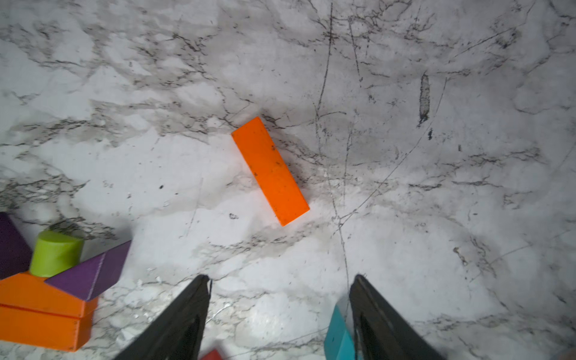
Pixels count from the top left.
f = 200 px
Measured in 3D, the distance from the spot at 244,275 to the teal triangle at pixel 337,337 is 9.3 centimeters.
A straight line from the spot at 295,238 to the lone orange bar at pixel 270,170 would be 6.5 centimeters long.
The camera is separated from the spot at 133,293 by 18.9 centimeters.
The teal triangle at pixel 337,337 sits 16.7 centimeters from the camera.
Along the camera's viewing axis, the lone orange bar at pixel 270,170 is 17.6 centimeters out.
